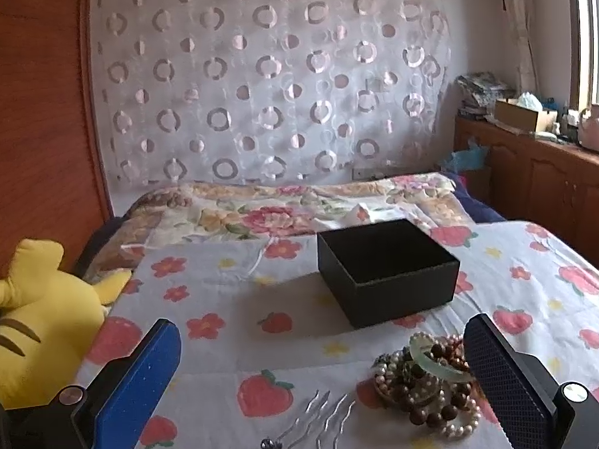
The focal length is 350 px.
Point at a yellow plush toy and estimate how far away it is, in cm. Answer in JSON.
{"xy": [60, 300], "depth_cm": 52.9}
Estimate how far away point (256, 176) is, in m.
2.25
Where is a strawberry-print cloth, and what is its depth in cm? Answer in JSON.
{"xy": [267, 336], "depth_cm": 34.9}
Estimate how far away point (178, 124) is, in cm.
202.4
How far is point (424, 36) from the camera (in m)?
2.03
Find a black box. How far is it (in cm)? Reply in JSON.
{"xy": [397, 259], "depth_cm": 46.9}
